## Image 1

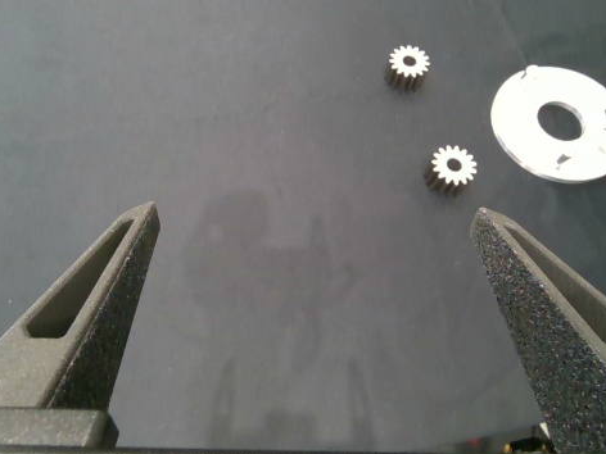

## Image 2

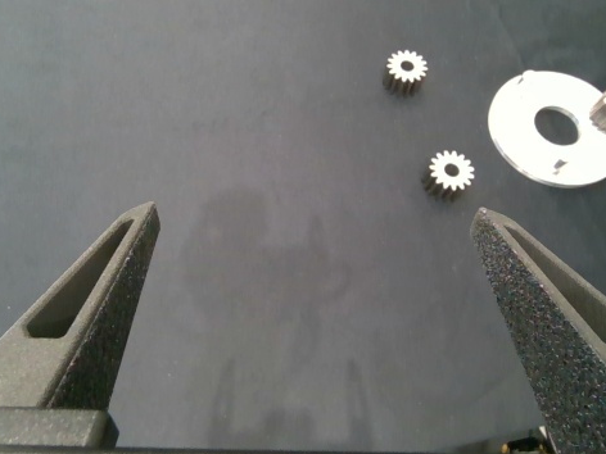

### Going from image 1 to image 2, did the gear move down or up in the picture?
up

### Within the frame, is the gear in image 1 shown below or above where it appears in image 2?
below

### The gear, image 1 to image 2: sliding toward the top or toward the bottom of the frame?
toward the top

